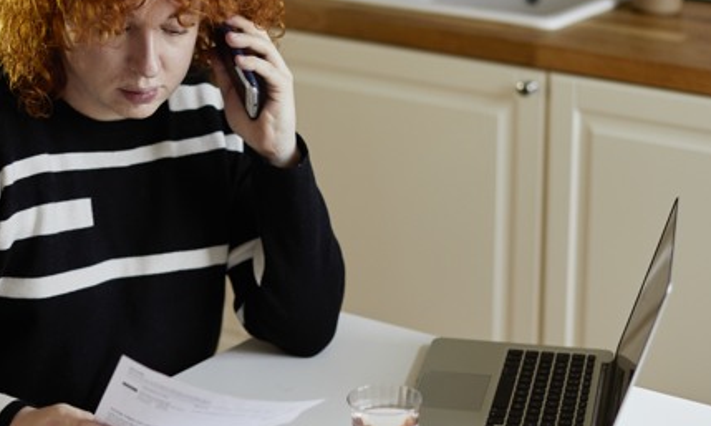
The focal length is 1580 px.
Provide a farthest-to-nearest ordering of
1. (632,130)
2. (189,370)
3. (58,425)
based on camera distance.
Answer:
(632,130) → (189,370) → (58,425)

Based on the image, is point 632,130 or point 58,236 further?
point 632,130

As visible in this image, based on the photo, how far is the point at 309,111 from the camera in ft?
10.6

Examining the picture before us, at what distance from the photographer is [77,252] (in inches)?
74.0

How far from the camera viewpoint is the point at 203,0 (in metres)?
1.81

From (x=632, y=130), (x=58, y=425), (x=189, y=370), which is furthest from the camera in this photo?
(x=632, y=130)

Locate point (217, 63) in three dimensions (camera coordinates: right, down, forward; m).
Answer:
(-0.17, -0.18, 1.93)

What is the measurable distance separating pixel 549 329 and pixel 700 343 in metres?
0.30

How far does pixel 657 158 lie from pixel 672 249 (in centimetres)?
120

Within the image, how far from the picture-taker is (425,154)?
10.1ft

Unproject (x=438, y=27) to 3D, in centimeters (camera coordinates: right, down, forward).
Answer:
(16, -35, 299)

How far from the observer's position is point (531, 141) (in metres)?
2.94

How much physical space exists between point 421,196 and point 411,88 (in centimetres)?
22

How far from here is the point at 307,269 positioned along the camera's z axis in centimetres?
196

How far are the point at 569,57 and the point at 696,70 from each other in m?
0.24

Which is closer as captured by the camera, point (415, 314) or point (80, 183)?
point (80, 183)

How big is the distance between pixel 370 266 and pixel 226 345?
607 mm

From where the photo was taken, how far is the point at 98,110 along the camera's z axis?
1.89 meters

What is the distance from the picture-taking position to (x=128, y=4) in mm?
1747

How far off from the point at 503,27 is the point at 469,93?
0.46ft

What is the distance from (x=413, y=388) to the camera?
1.75 metres

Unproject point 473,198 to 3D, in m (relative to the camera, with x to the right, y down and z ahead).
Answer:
(0.23, -0.03, 3.05)
